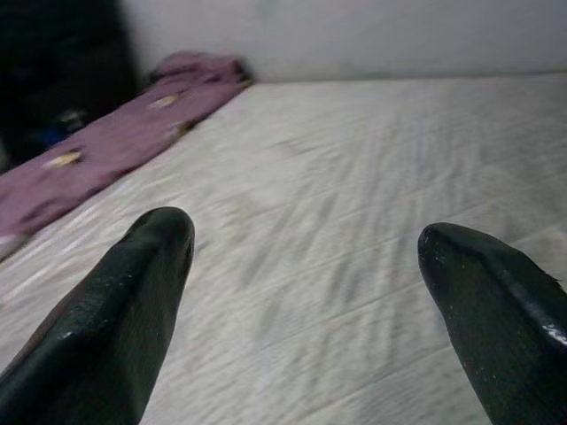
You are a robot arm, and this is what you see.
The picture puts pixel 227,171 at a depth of 867mm.
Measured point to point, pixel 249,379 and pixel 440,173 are 537mm apart.
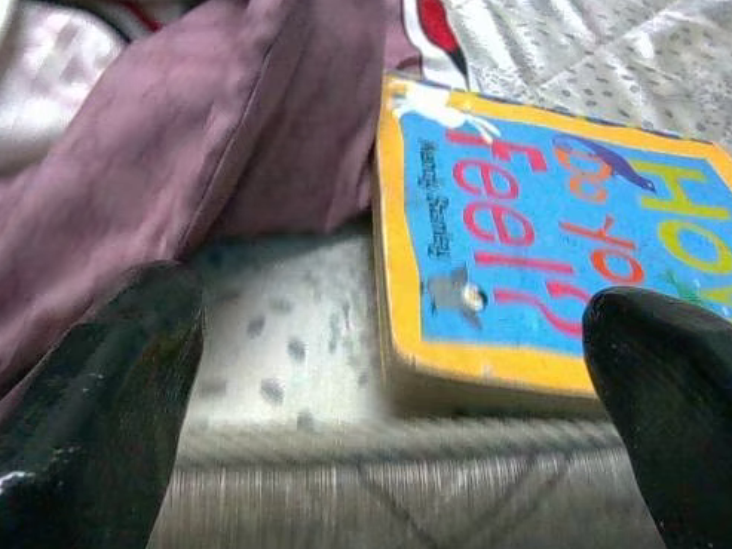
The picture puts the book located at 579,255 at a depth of 212mm.
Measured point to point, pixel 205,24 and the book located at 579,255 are 143mm apart.
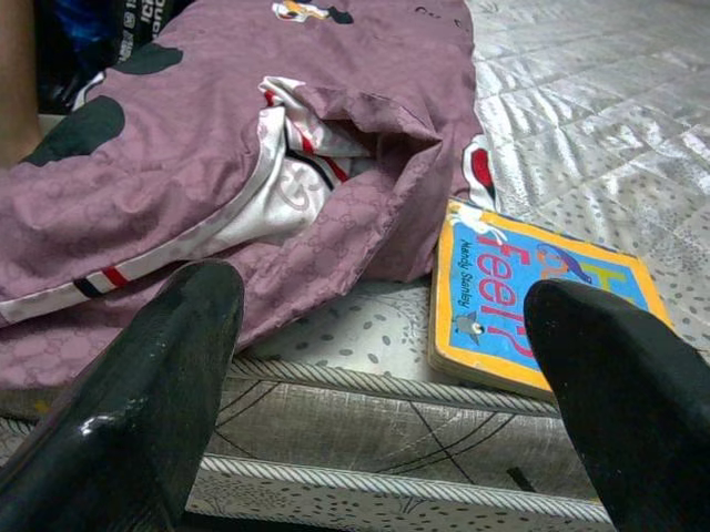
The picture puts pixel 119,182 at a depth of 249mm.
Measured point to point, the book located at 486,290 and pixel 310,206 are 131mm apart.
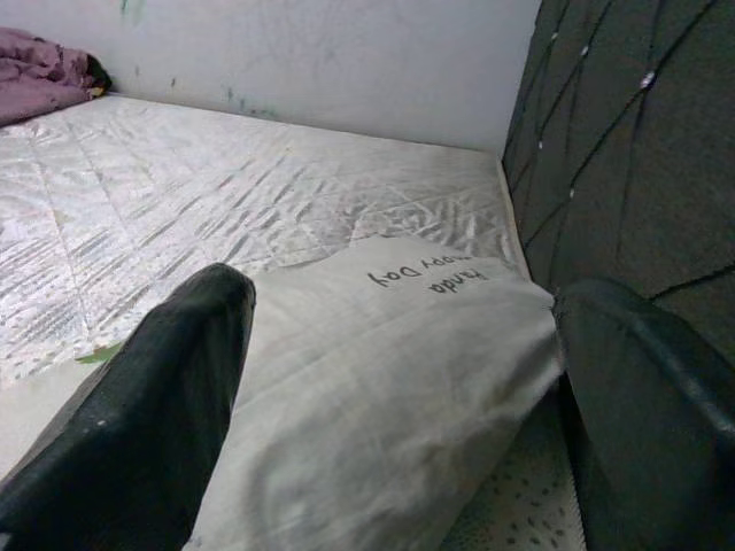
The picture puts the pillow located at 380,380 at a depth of 357mm.
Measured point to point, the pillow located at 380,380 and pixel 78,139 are 1116mm apart.
